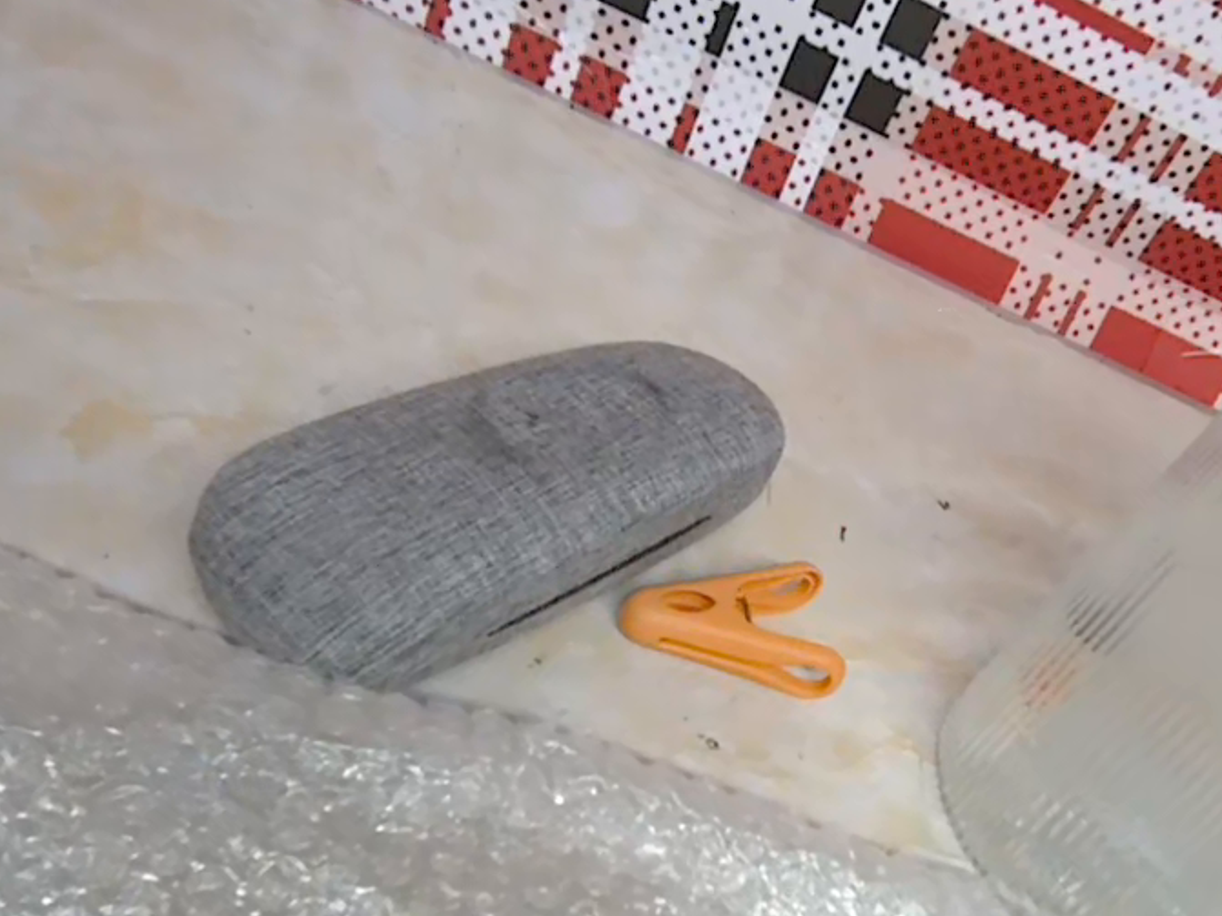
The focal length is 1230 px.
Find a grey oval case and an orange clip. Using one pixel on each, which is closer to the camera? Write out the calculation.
Grey oval case: at (430, 518), depth ≈ 26.4 cm
Orange clip: at (685, 616), depth ≈ 31.1 cm
Comparison: 26.4 < 31.1
Closer to the camera: grey oval case
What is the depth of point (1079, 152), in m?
0.523
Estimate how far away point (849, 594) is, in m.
0.358
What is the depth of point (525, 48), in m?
0.515
